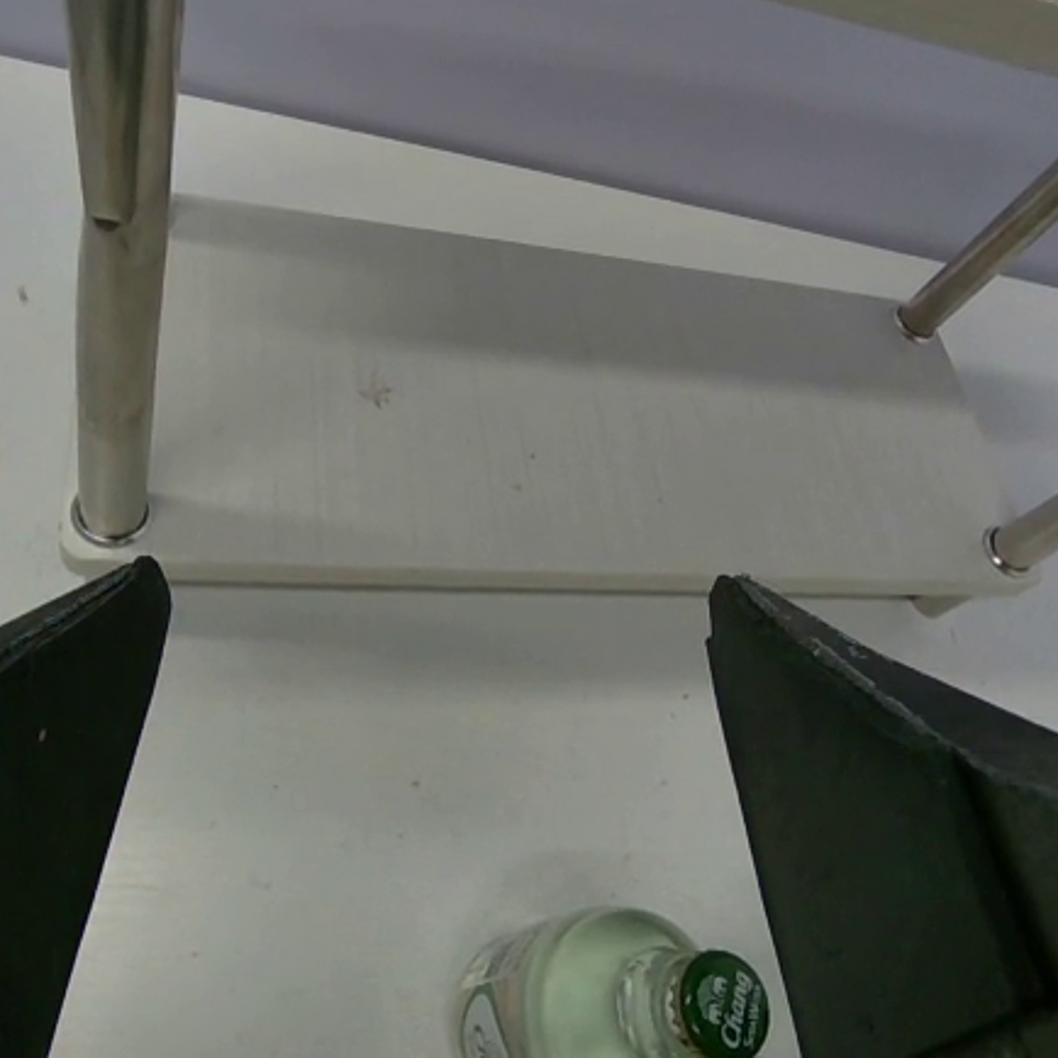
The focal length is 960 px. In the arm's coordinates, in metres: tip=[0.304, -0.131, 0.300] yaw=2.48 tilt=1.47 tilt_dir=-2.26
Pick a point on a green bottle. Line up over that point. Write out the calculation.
Green bottle: at (608, 983)
Where the gripper would land: (216, 901)
Offset right in the image ≈ 0.101 m
Offset up in the image ≈ -0.037 m
Image right, in the arm's axes = (cos(yaw), sin(yaw)) = (cos(2.48), sin(2.48)) = (-0.789, 0.614)
Image up, in the arm's axes = (-sin(yaw), cos(yaw)) = (-0.614, -0.789)
Move = offset right * image right + offset up * image up = 0.101 * (-0.789, 0.614) + (-0.037) * (-0.614, -0.789) = (-0.057, 0.091) m
Target = tip + move = (0.304, -0.131) + (-0.057, 0.091) = (0.247, -0.040) m
Length of the move = sqrt((-0.057)^2 + 0.091^2) = 0.107 m
Lined up before moving (within 0.02 m)? 0.107 >= 0.02, so no
